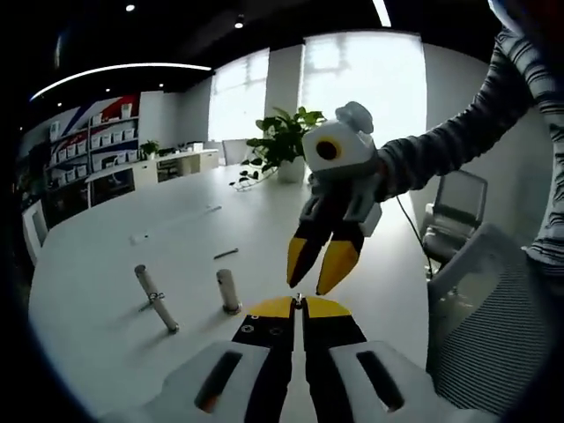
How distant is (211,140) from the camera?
3.933 meters

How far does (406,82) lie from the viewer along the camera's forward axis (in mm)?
1659

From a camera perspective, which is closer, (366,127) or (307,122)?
(366,127)

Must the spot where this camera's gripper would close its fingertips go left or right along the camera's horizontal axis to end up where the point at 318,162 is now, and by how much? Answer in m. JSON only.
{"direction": "right", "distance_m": 0.023}

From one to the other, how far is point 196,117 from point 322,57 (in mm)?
3584

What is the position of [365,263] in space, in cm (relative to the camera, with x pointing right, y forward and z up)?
(13.9, 33.9, -9.2)

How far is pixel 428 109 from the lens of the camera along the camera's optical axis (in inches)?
64.64

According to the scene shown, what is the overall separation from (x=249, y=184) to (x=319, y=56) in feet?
8.916

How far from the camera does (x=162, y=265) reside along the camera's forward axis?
28.0 cm

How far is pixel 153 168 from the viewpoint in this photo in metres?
2.185

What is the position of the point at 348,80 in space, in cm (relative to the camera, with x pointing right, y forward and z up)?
(76.9, 206.1, 192.0)

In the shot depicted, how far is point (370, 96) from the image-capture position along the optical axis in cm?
200.3

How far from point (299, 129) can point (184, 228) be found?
638 millimetres

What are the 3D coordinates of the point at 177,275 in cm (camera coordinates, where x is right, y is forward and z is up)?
(-20.2, 26.7, -10.3)

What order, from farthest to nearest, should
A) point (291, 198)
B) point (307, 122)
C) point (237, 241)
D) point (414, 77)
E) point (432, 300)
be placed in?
point (414, 77) > point (307, 122) > point (291, 198) > point (237, 241) > point (432, 300)

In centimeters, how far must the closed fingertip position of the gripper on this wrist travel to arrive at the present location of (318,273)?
20.0

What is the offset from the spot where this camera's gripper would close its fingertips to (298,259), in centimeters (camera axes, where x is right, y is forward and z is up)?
(0.0, 5.5, 1.8)

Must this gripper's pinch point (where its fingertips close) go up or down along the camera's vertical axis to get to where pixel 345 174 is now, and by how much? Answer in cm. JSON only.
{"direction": "up", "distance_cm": 10.3}

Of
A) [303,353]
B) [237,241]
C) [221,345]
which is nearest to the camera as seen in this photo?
[221,345]

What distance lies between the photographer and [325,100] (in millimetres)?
2330

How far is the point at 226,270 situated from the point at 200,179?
867mm

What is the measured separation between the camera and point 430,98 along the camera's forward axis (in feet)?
5.126

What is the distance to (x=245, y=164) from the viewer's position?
0.844 metres

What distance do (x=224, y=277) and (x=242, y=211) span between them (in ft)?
1.166

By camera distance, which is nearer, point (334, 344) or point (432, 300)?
point (334, 344)

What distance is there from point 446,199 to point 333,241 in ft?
5.067

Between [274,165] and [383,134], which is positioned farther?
[383,134]
